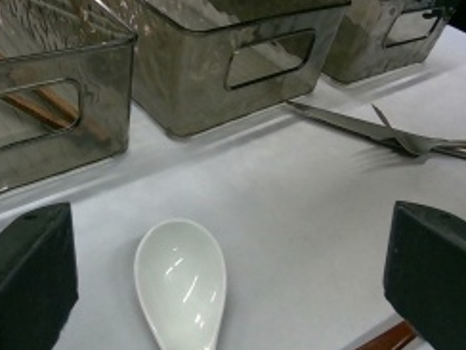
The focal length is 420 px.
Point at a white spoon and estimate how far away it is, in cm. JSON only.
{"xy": [180, 285], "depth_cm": 18.8}
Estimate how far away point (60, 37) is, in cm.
29.6
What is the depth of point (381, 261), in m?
0.232
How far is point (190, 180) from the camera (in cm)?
25.4
